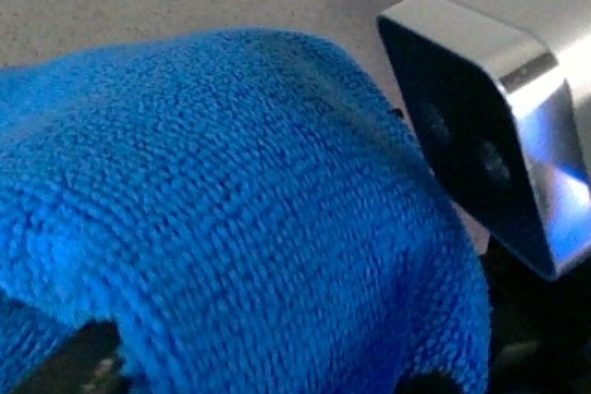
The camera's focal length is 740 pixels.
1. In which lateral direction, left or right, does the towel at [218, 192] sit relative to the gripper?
left
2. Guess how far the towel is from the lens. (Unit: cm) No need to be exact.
10 cm
